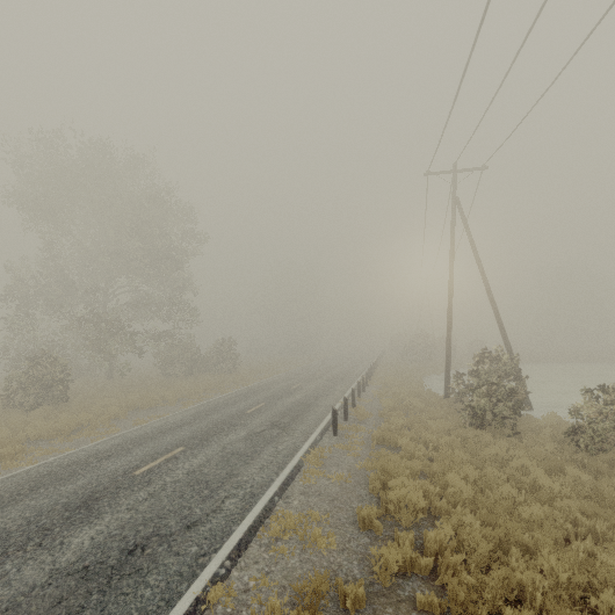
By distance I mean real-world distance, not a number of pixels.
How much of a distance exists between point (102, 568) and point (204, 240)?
27.6 m

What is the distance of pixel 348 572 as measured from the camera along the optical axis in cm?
559

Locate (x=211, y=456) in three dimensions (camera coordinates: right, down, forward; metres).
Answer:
(-2.78, 4.35, 10.36)

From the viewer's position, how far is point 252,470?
9.41m

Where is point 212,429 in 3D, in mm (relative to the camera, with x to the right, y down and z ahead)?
(-3503, 4562, 13291)

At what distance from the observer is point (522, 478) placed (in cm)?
873

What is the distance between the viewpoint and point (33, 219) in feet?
83.4

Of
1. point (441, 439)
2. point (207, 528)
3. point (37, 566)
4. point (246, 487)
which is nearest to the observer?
point (37, 566)

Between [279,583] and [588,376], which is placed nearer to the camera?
[279,583]

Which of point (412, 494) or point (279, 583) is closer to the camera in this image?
point (279, 583)

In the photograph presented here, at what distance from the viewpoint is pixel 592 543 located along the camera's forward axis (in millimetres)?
6181

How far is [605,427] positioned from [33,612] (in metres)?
12.9

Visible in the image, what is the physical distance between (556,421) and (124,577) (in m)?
15.3

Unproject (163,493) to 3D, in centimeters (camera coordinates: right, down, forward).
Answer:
(-323, 418, 789)

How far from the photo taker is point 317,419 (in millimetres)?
15165

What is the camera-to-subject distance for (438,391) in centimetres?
2435

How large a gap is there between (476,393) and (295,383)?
14001 mm

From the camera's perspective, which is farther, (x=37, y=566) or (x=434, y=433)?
(x=434, y=433)

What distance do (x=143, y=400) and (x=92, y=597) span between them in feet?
50.3

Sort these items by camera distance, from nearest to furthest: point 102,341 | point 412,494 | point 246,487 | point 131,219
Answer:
point 412,494, point 246,487, point 102,341, point 131,219

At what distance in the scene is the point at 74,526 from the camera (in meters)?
6.49

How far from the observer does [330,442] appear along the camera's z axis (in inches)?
490
